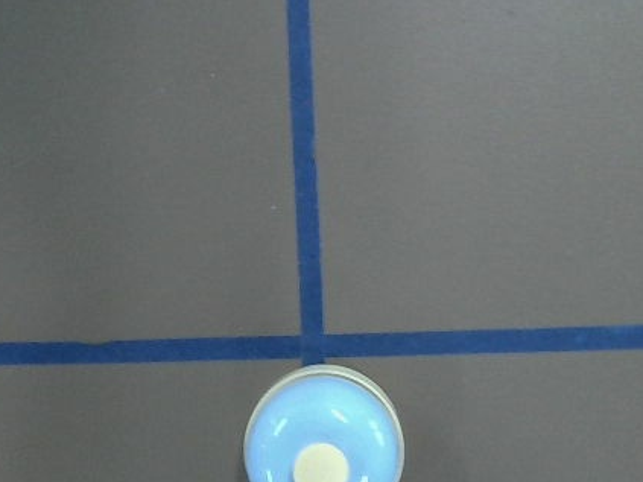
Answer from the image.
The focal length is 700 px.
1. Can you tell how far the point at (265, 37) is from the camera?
Approximately 0.303 m.
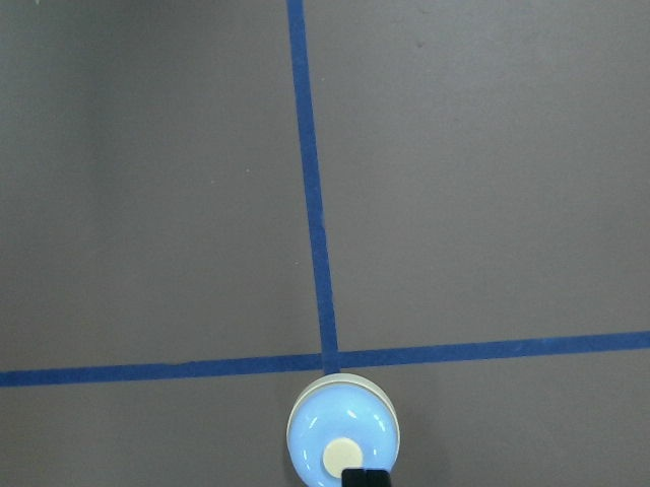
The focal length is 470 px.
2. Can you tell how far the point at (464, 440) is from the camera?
Approximately 0.272 m.
